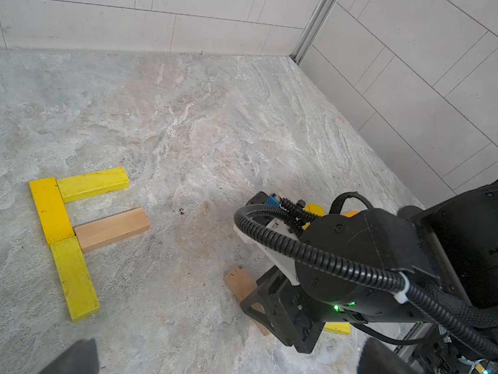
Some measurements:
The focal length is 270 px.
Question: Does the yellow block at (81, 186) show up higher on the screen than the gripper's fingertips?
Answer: yes

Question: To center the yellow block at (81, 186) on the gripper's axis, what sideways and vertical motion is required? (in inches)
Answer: left by 7.6 inches, down by 2.8 inches

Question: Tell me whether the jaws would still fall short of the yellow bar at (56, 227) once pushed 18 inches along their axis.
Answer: no

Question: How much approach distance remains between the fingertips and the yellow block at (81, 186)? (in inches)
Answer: around 10.4 inches

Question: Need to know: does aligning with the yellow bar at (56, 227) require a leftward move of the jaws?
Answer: yes

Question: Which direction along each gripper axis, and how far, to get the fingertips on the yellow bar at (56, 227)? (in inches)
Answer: left by 7.9 inches, down by 3.7 inches, forward by 8.2 inches

